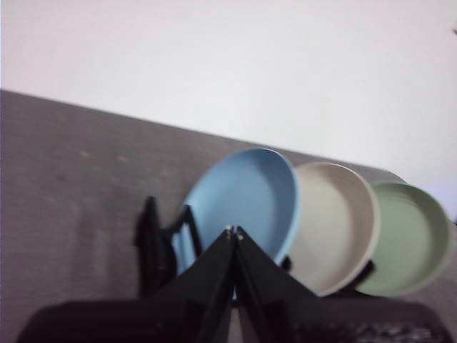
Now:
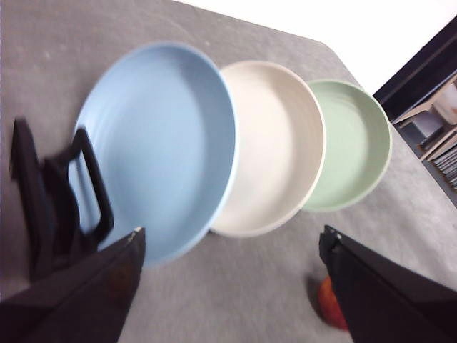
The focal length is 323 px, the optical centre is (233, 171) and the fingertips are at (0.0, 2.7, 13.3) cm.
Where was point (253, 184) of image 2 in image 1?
[316, 258]
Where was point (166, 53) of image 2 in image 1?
[250, 154]
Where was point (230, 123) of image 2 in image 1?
[292, 194]
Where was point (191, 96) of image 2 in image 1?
[266, 182]
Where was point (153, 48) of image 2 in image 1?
[241, 152]
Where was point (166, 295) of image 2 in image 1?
out of view
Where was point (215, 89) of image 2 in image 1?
[284, 175]
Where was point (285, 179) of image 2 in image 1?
[344, 256]
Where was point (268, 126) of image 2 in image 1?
[331, 211]
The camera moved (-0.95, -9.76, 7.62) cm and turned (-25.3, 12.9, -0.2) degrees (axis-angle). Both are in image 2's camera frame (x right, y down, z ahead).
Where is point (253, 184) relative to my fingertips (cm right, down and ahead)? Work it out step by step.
Same point in image 1: (316, 258)
Lens distortion: small
With the camera's turn undone = (316, 258) rotated by (25.3, -12.9, 0.2) degrees = (240, 112)
Parallax in y = 112 - 184 = -72 px
Pixels from centre = 112 - 171 = -59 px
Depth = (focal length · move down - pixels from centre · move ahead) / parallax = (323 · (-9.76) - (-59) · 7.62) / (-72) = (-3152.48 - (-449.58)) / (-72) = -2702.9 / (-72) = 37.5 cm
Right of the camera ≈ 2.2 cm
Down from the camera ≈ 1.4 cm
From the fingertips = (right, down, depth) - fingertips = (2.2, 1.4, 37.5) - (0.0, 2.7, 13.3) = (2.2, -1.3, 24.2) cm
Between the fingers? no
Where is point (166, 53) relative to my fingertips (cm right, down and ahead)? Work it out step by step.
Same point in image 1: (250, 154)
Lens distortion: small
With the camera's turn undone = (250, 154) rotated by (25.3, -12.9, 0.2) degrees = (173, -5)
Parallax in y = -5 - 53 = -58 px
Pixels from centre = -5 - 171 = -176 px
Depth = (focal length · move down - pixels from centre · move ahead) / parallax = (323 · (-9.76) - (-176) · 7.62) / (-58) = (-3152.48 - (-1341.12)) / (-58) = -1811.36 / (-58) = 31.2 cm
Right of the camera = (x - centre x) · depth / focal length = (166 - 233) · 31.2 / 323 = -6.5 cm
Down from the camera = (y - centre y) · depth / focal length = (53 - 171) · 31.2 / 323 = -11.4 cm
From the fingertips = (right, down, depth) - fingertips = (-6.5, -11.4, 31.2) - (0.0, 2.7, 13.3) = (-6.5, -14.1, 17.9) cm
Between the fingers? no
